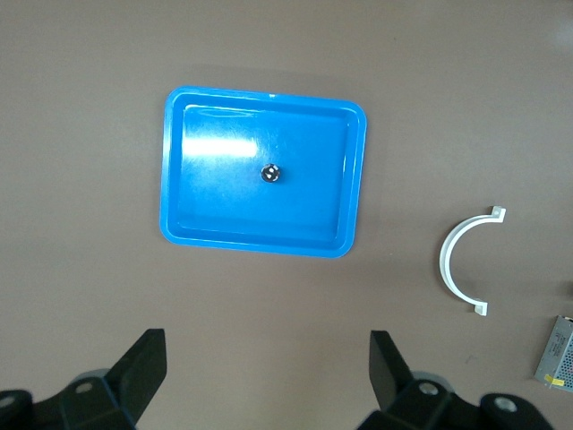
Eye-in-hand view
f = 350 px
the blue tray z-depth (cm) = 56.5
width across the blue tray (cm) = 33.4
